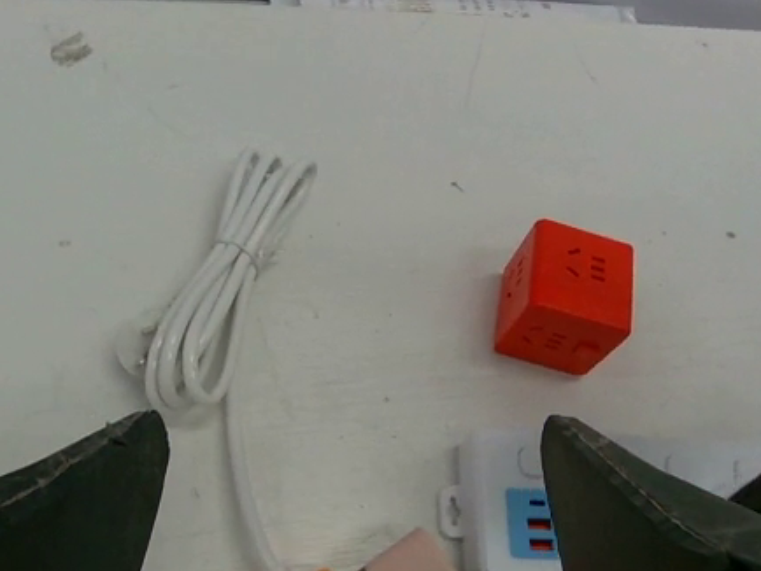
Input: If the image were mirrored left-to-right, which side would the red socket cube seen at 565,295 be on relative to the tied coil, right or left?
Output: left
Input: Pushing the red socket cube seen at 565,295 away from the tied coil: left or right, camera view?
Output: right
